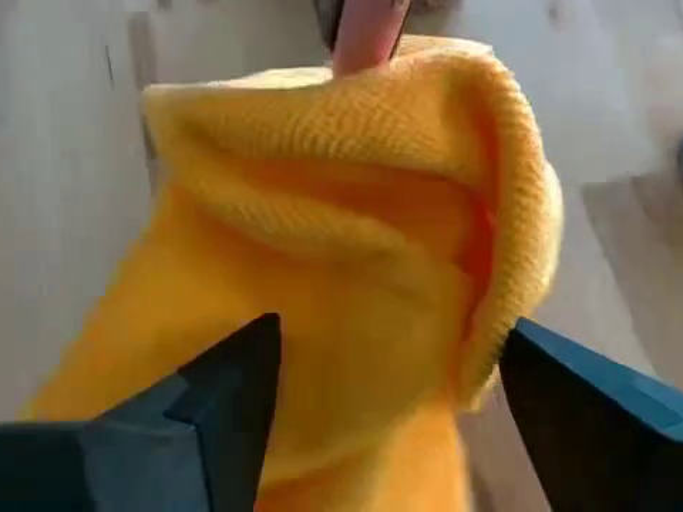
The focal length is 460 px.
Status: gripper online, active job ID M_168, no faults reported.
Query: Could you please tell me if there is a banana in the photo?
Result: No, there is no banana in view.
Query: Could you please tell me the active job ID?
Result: It is M_168.
Query: Could you estimate how far the surface at [466, 431] is from the camera?
Result: 6.6 inches
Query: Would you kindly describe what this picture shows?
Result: A yellow-orange cloth is seen close up above a pale wooden surface, with dark gripper fingers at the lower edges and something pinkish touching the cloth at the top.
